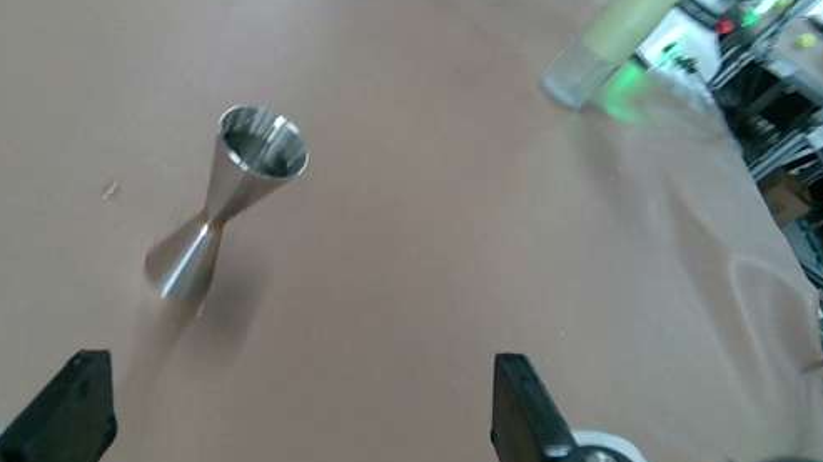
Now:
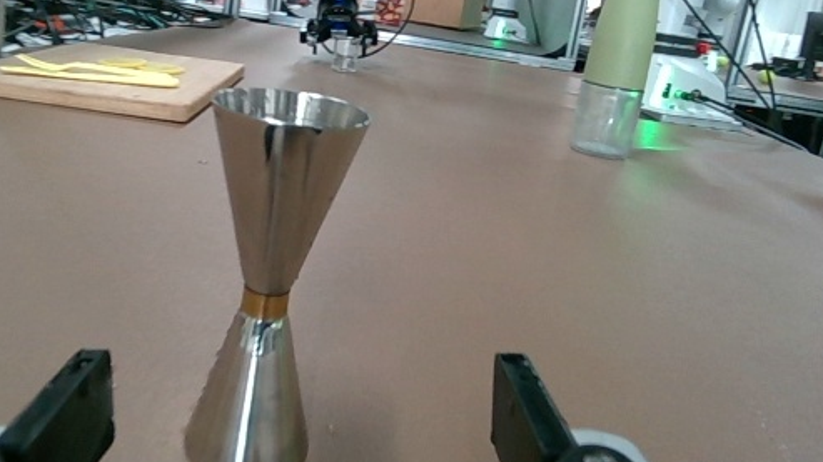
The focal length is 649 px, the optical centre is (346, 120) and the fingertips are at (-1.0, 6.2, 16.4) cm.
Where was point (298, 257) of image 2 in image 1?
[240, 212]
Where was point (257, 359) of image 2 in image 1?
[197, 245]
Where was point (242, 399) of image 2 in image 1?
[181, 259]
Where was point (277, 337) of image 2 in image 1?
[212, 241]
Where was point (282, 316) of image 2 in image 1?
[219, 231]
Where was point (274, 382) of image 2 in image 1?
[201, 260]
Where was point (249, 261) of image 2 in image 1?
[210, 203]
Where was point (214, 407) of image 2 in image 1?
[165, 253]
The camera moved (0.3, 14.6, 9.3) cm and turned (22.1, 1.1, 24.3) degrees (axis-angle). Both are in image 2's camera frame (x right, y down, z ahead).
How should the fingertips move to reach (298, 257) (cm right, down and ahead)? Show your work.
Same point in image 1: (240, 212)
Lens distortion: small
Without the rotation = (240, 212) rotated by (-22.1, -1.1, -24.3) degrees = (323, 537)
Shift in y = 537 - 257 = 280 px
Pixels from centre = 537 - 120 = 417 px
Depth = (focal length * move down - pixels from centre * move ahead) / shift = (649 * 14.6 - 417 * 9.3) / 280 = (9475.4 - 3878.1) / 280 = 5597.3 / 280 = 20.0 cm
Right of the camera = (x - centre x) * depth / focal length = (298 - 346) * 20.0 / 649 = -1.5 cm
Down from the camera = (y - centre y) * depth / focal length = (257 - 120) * 20.0 / 649 = 4.2 cm
From the fingertips = (right, down, depth) - fingertips = (-1.5, 4.2, 20.0) - (-1.0, 6.2, 16.4) = (-0.5, -2.0, 3.6) cm
Between the fingers? no
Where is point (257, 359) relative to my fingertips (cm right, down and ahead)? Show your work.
Same point in image 1: (197, 245)
Lens distortion: small
Without the rotation = (197, 245) rotated by (-22.1, -1.1, -24.3) degrees = (292, 603)
Shift in y = 603 - 359 = 244 px
Pixels from centre = 603 - 120 = 483 px
Depth = (focal length * move down - pixels from centre * move ahead) / shift = (649 * 14.6 - 483 * 9.3) / 244 = (9475.4 - 4491.9) / 244 = 4983.5 / 244 = 20.4 cm
Right of the camera = (x - centre x) * depth / focal length = (257 - 346) * 20.4 / 649 = -2.8 cm
Down from the camera = (y - centre y) * depth / focal length = (359 - 120) * 20.4 / 649 = 7.5 cm
From the fingertips = (right, down, depth) - fingertips = (-2.8, 7.5, 20.4) - (-1.0, 6.2, 16.4) = (-1.8, 1.3, 4.0) cm
Between the fingers? no
